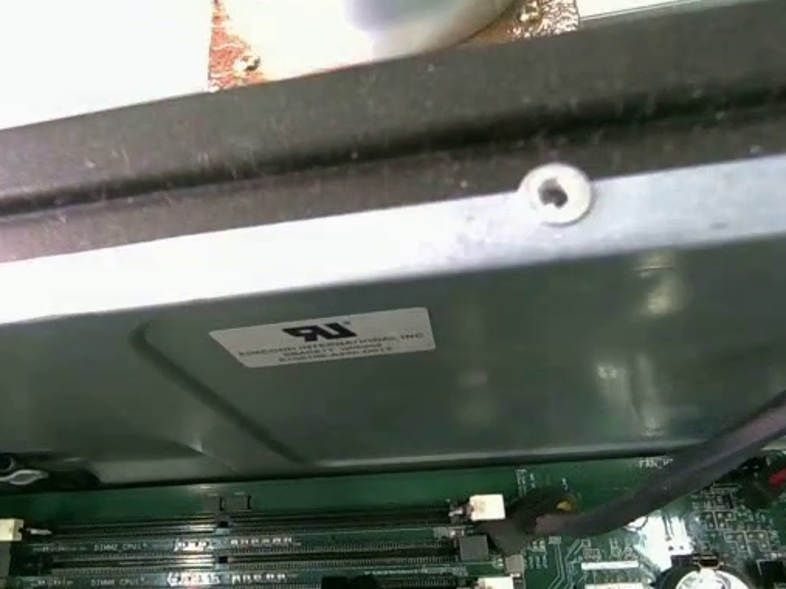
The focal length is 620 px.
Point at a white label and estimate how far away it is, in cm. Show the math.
Location: (393, 332)
Edges: (226, 349), (430, 328)
Size in the image = sqrt((430 - 226)**2 + (349 - 328)**2) = 205 px
True size ~ 2.9 cm
Distance = focal length * true size / size in the image = 620 * 2.9 / 205 = 8.8 cm
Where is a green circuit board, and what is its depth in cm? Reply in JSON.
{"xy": [144, 577], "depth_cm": 18.2}
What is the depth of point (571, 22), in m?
0.235
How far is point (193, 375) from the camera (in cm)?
10.0
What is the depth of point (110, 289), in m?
0.047
